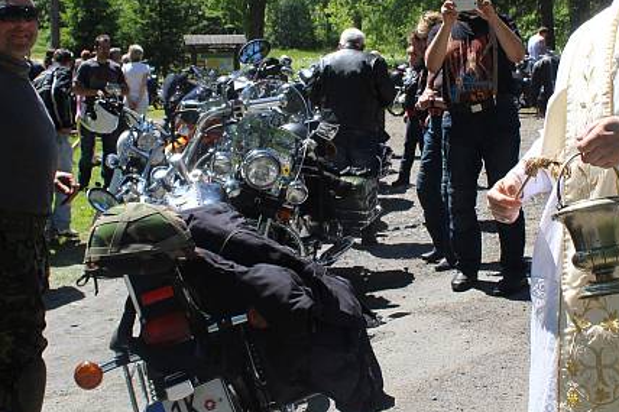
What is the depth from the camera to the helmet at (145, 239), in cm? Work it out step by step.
Opposite edges: (84, 255), (194, 243)
Real size parallel to the image plane ≈ 35.0 cm
Size in the image = √((194 - 84)² + (255 - 243)²) = 111 px
Focal length ≈ 980 px
Distance = focal length × real size / size in the image = 980 × 35.0 / 111 = 309.0 cm
